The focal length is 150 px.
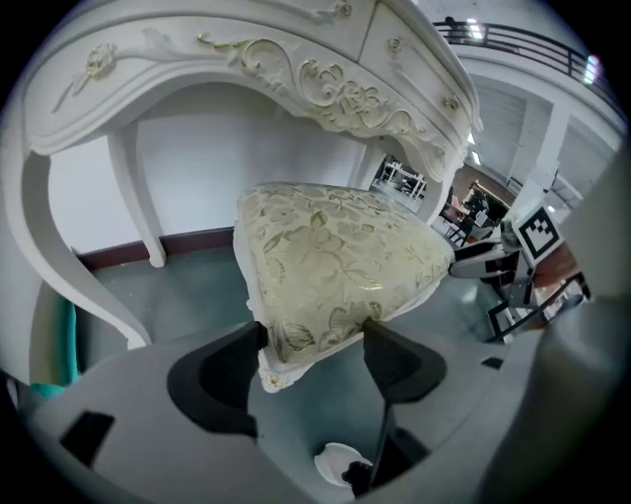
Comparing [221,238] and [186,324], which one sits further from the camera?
[221,238]

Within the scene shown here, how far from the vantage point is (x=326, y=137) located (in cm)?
51.8

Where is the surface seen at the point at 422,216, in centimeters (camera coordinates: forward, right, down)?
(44.5, 38.0, -12.4)

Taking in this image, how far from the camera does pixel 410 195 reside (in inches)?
170.63

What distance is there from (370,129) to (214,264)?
68.6 cm

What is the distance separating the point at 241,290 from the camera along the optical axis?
520 mm

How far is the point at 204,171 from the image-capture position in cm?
41.3

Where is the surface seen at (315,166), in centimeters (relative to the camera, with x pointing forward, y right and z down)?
(60.0, 1.3, -37.1)

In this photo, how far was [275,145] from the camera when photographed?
0.465m

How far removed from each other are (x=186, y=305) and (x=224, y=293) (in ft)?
0.473

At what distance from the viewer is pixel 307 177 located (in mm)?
621

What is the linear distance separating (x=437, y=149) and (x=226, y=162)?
60.2 centimetres

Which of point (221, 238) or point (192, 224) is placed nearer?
point (192, 224)

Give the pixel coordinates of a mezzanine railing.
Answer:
[523, 40]

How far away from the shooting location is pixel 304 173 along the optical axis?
0.602m

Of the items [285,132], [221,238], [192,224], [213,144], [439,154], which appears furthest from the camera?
[221,238]

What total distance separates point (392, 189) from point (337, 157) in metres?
4.887

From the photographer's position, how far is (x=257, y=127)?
0.394m
